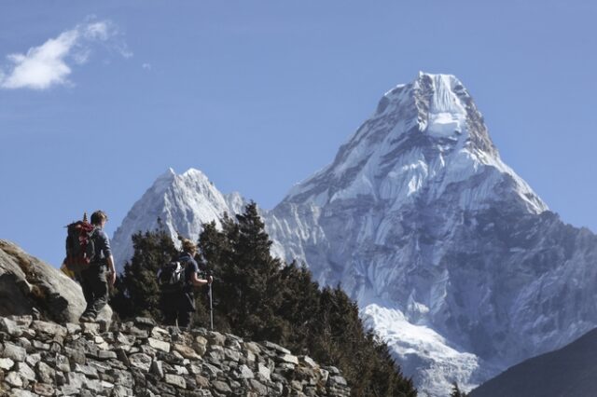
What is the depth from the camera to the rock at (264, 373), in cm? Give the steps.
Edge pixels: (263, 364), (263, 380)
Real size across the line of sight: about 32.8 cm
Size in pixels = 380 - 364 = 16 px
Focal length: about 1290 px
Depth = focal length * real size / size in pixels = 1290 * 32.8 / 16 = 2644.5 cm
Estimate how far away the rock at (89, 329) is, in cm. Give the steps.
Edge pixels: (80, 325), (99, 325)
Real size across the line of sight: about 34.6 cm
Size in pixels = 99 - 80 = 19 px
Depth = focal length * real size / size in pixels = 1290 * 34.6 / 19 = 2349.2 cm
